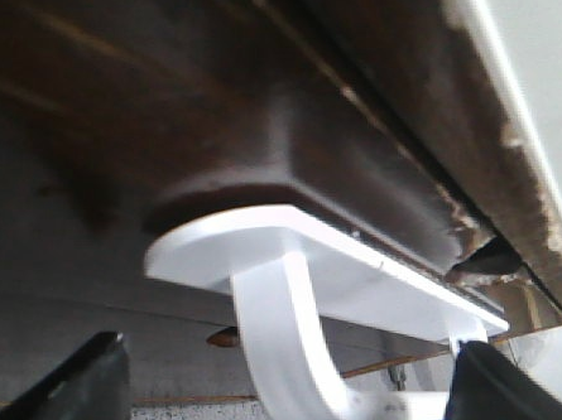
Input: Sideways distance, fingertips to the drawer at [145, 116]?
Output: Left by 0.017 meters
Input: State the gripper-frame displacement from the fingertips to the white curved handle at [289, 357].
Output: Left by 0.001 meters, up by 0.009 meters, back by 0.005 meters
